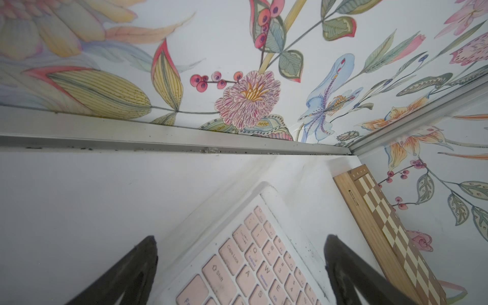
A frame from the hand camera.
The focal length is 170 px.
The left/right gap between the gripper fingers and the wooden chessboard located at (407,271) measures 24.8 centimeters right.
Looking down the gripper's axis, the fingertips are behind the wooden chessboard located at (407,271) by 8.8 centimeters.
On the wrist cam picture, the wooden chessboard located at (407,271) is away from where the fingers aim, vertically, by 18.1 centimeters down.
